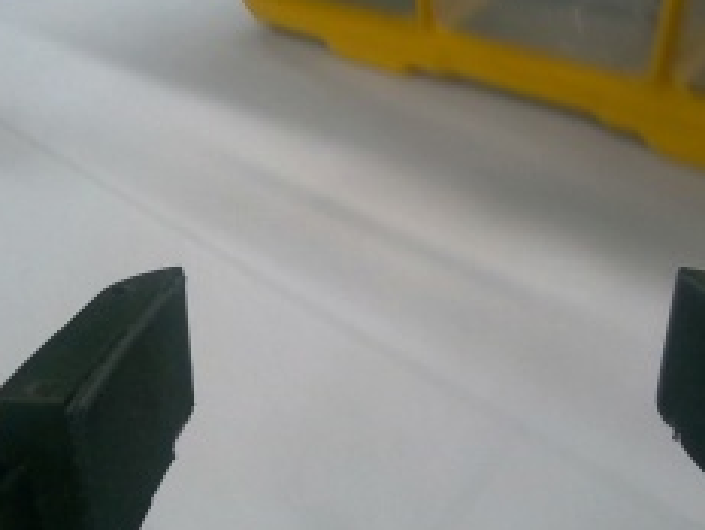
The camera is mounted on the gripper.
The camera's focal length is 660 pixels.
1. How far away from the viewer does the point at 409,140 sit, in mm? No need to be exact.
Roughly 319 mm.
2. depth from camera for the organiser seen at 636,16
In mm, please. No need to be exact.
Roughly 270 mm.
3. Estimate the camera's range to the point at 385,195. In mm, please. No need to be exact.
Roughly 293 mm.
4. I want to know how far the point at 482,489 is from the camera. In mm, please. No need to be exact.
Roughly 192 mm.
